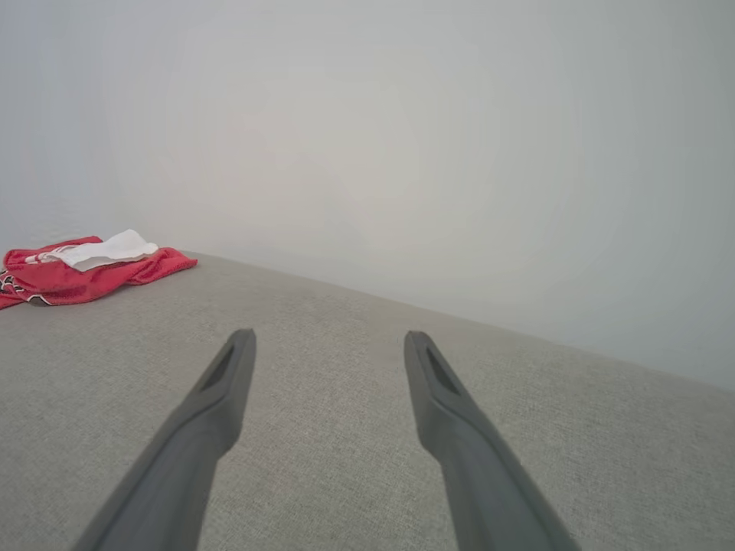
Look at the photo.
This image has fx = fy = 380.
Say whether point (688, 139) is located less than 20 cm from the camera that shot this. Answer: no
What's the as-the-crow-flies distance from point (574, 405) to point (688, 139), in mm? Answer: 299
